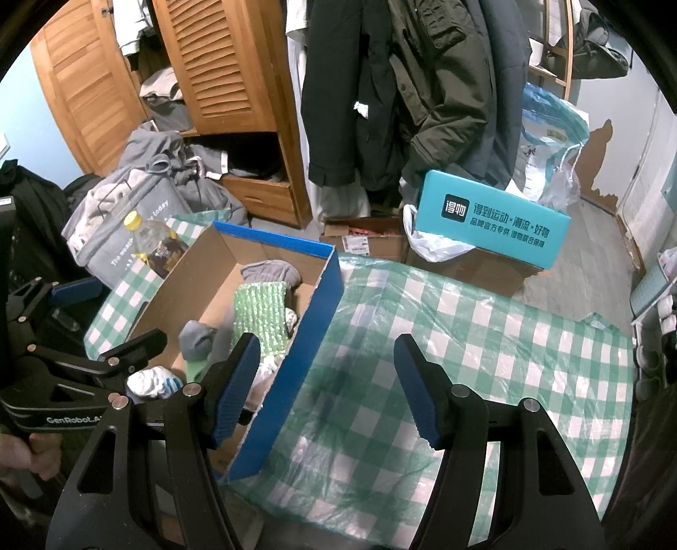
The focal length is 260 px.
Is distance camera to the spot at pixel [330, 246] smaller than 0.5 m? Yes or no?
Yes

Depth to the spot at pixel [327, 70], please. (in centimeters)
42.5 cm

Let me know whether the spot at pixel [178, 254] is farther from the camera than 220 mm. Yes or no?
Yes

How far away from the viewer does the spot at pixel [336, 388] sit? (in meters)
0.318 m

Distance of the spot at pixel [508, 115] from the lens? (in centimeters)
32.0 cm

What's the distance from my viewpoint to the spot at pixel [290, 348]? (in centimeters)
25.4 cm

